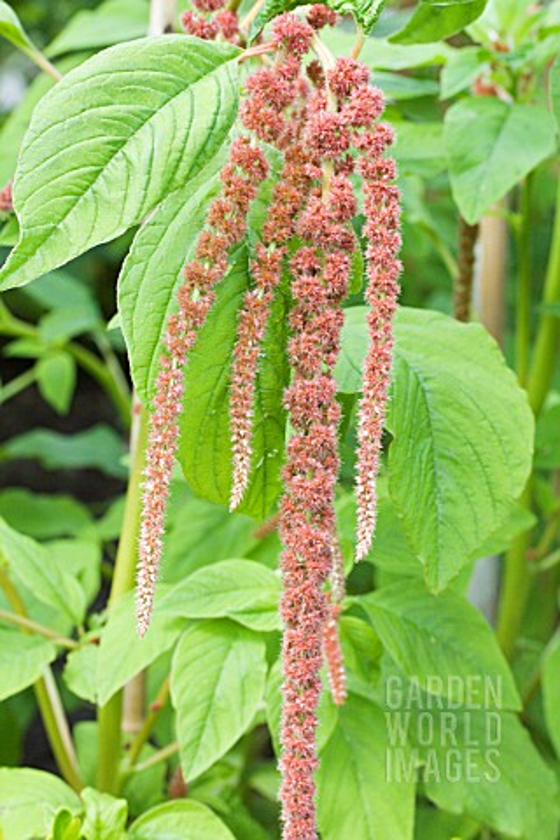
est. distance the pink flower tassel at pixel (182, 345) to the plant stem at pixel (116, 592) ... 31.8 cm
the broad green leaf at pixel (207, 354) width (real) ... 6.9 cm
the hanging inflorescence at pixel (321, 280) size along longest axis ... 33.9 cm
